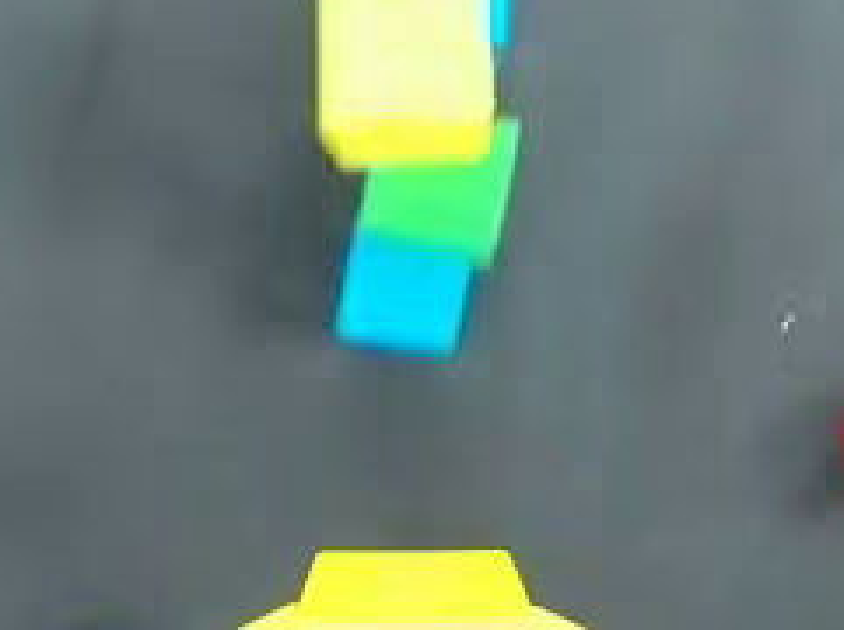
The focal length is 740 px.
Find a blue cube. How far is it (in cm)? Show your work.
Location: (404, 295)
Edges: (345, 285), (462, 309)
Size in pixels = √((462 - 345)² + (309 - 285)²) = 119 px
Real size ≈ 3.0 cm
Depth = focal length × real size / size in pixels = 740 × 3.0 / 119 = 18.7 cm
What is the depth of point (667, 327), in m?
0.211
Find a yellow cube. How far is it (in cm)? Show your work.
Location: (404, 61)
Edges: (316, 73), (492, 73)
Size in pixels = 492 - 316 = 176 px
Real size ≈ 3.2 cm
Depth = focal length × real size / size in pixels = 740 × 3.2 / 176 = 13.5 cm
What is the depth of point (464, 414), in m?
0.216
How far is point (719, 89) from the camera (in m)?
0.209
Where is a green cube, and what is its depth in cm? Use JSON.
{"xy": [443, 208], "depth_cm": 15.8}
